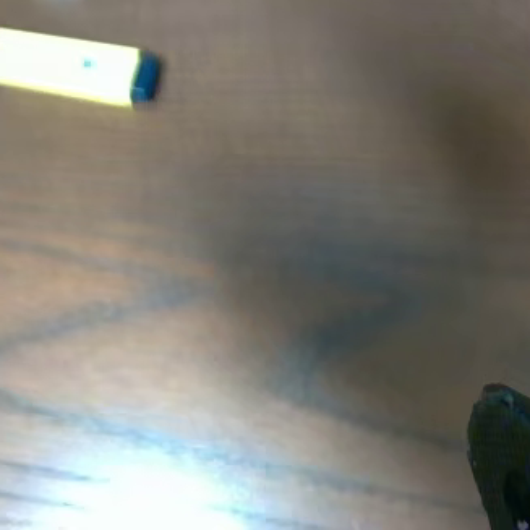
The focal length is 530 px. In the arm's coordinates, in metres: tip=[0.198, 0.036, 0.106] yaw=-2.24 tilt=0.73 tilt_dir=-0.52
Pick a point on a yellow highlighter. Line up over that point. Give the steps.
Yellow highlighter: at (104, 73)
Spot straight below the gripper: (249, 409)
Gap right in the picture: about -0.063 m
Gap up in the picture: about 0.148 m
Picture right, in the arm's axes = (cos(yaw), sin(yaw)) = (cos(-2.24), sin(-2.24)) = (-0.620, -0.784)
Picture up, in the arm's axes = (-sin(yaw), cos(yaw)) = (0.784, -0.620)
Move = gap right * picture right + gap up * picture up = -0.063 * (-0.620, -0.784) + 0.148 * (0.784, -0.620) = (0.155, -0.042) m
Target = tip + move = (0.198, 0.036) + (0.155, -0.042) = (0.353, -0.006) m
Length of the move = sqrt(0.155^2 + (-0.042)^2) = 0.161 m
Lined up to begin with (within 0.02 m)? 0.161 >= 0.02, so no
